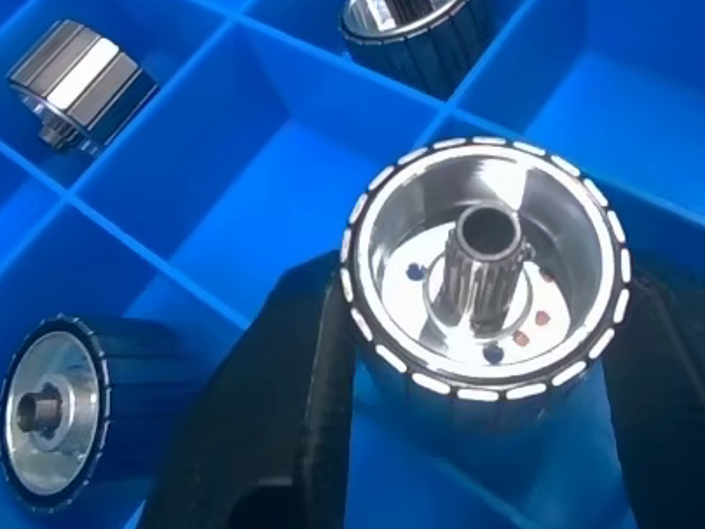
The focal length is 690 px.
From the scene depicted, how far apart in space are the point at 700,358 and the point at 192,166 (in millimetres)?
118

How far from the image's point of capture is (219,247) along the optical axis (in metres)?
0.161

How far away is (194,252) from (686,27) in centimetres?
11.9

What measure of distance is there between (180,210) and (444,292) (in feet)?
0.282

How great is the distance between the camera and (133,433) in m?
0.130

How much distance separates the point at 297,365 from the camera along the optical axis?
0.076 metres

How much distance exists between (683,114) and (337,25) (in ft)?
0.264

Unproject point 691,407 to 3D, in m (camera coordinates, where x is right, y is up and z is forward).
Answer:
(0.035, -0.015, 0.069)

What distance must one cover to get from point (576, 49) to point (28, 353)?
0.438ft

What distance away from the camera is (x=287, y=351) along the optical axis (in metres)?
0.078

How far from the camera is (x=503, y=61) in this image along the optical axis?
0.131 meters

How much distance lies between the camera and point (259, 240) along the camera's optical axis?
0.521 feet

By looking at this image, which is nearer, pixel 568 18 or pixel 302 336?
pixel 302 336

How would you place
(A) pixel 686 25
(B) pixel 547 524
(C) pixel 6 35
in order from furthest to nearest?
(C) pixel 6 35 > (A) pixel 686 25 > (B) pixel 547 524

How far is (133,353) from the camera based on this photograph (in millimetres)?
132

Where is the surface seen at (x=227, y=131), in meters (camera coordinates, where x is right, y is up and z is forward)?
(-0.029, 0.031, 0.160)

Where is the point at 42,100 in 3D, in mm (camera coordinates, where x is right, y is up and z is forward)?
(-72, 38, 161)

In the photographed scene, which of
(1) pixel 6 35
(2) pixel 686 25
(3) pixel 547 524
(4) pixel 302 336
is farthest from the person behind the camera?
(1) pixel 6 35

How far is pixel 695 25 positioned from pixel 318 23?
86mm

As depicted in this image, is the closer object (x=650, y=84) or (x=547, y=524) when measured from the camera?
(x=547, y=524)

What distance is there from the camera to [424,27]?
0.479 ft

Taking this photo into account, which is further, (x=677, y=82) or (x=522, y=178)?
(x=677, y=82)

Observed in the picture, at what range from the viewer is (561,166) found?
9.3 cm
